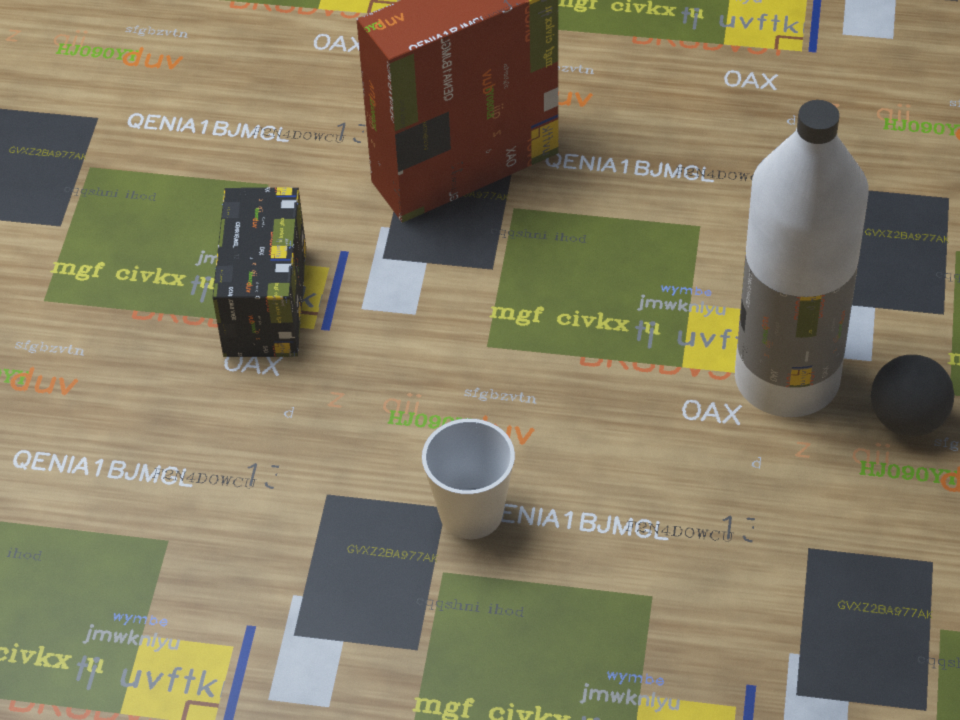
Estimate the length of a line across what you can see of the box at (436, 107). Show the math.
True size ~ 17.3 cm
Opposite edges: (365, 114), (558, 97)
Size in the image = sqrt((558 - 365)**2 + (114 - 97)**2) = 194 px
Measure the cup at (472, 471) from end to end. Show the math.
True size ~ 9.4 cm
Opposite edges: (456, 420), (492, 531)
Size in the image = sqrt((492 - 456)**2 + (531 - 420)**2) = 117 px
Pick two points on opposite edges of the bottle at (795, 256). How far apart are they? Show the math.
True size ~ 8.6 cm
Opposite edges: (746, 252), (857, 263)
Size in the image = sqrt((857 - 746)**2 + (263 - 252)**2) = 112 px
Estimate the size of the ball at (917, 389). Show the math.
True size ~ 6.5 cm
Opposite edges: (883, 424), (941, 366)
Size in the image = sqrt((941 - 883)**2 + (424 - 366)**2) = 82 px
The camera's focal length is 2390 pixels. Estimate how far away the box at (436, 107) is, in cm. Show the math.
Depth = focal length * true size / size in the image = 2390 * 17.3 / 194 = 213.1 cm
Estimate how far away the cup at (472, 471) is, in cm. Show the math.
Depth = focal length * true size / size in the image = 2390 * 9.4 / 117 = 192.0 cm
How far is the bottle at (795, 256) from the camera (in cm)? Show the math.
Depth = focal length * true size / size in the image = 2390 * 8.6 / 112 = 183.5 cm
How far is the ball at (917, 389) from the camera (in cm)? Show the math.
Depth = focal length * true size / size in the image = 2390 * 6.5 / 82 = 189.5 cm
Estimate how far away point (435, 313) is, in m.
2.043
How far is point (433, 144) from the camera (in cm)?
205.5
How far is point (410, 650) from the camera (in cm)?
183.6
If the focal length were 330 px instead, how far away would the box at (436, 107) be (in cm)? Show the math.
Depth = focal length * true size / size in the image = 330 * 17.3 / 194 = 29.4 cm
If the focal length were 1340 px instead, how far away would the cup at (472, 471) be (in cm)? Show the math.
Depth = focal length * true size / size in the image = 1340 * 9.4 / 117 = 107.7 cm
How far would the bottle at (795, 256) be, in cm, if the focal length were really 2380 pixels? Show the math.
Depth = focal length * true size / size in the image = 2380 * 8.6 / 112 = 182.8 cm
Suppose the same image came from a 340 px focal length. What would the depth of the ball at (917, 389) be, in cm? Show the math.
Depth = focal length * true size / size in the image = 340 * 6.5 / 82 = 27.0 cm
